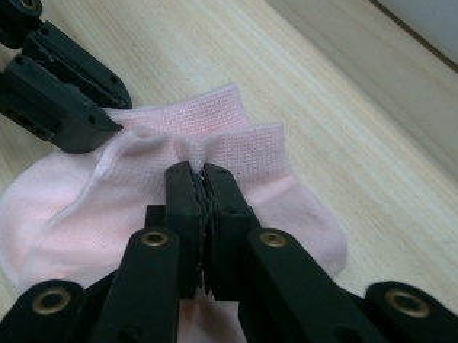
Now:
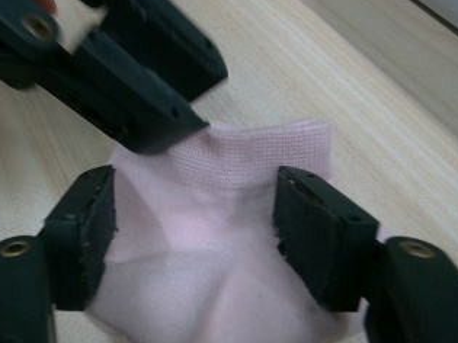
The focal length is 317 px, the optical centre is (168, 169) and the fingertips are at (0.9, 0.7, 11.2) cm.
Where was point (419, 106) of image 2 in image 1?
[346, 78]
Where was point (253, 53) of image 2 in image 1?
[193, 30]
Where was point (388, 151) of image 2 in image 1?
[319, 122]
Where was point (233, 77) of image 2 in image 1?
[173, 57]
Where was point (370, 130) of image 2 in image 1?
[302, 102]
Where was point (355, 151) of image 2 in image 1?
[287, 122]
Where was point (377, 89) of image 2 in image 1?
[309, 62]
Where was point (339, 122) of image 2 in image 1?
[274, 96]
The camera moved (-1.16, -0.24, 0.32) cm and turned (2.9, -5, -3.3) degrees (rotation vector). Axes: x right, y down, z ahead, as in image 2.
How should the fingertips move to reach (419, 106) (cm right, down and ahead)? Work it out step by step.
Match in image 1: (346, 78)
Lens distortion: small
Without the rotation = (346, 78) rotated by (-2.9, 5, 3.3) degrees = (387, 102)
Parallax in x = 387 - 419 = -32 px
Pixels from centre = 387 - 168 = 219 px
Depth = (focal length · move right - pixels from centre · move ahead) / parallax = (317 · (-1.16) - 219 · 0.32) / (-32) = (-367.72 - 70.08) / (-32) = -437.8 / (-32) = 13.7 cm
Right of the camera ≈ 11.0 cm
Down from the camera ≈ -2.8 cm
From the fingertips = (right, down, depth) - fingertips = (11.0, -2.8, 13.7) - (0.9, 0.7, 11.2) = (10.1, -3.5, 2.5) cm
Between the fingers? no
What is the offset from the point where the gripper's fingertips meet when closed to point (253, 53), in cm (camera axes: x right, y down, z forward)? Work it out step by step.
Match in image 1: (193, 30)
Lens distortion: small
Without the rotation = (193, 30) rotated by (-2.9, 5, 3.3) degrees = (228, 50)
Parallax in x = 228 - 253 = -25 px
Pixels from centre = 228 - 168 = 60 px
Depth = (focal length · move right - pixels from centre · move ahead) / parallax = (317 · (-1.16) - 60 · 0.32) / (-25) = (-367.72 - 19.2) / (-25) = -386.92 / (-25) = 15.5 cm
Right of the camera = (x - centre x) · depth / focal length = (253 - 168) · 15.5 / 317 = 4.2 cm
Down from the camera = (y - centre y) · depth / focal length = (53 - 169) · 15.5 / 317 = -5.7 cm
From the fingertips = (right, down, depth) - fingertips = (4.2, -5.7, 15.5) - (0.9, 0.7, 11.2) = (3.3, -6.4, 4.3) cm
Between the fingers? no
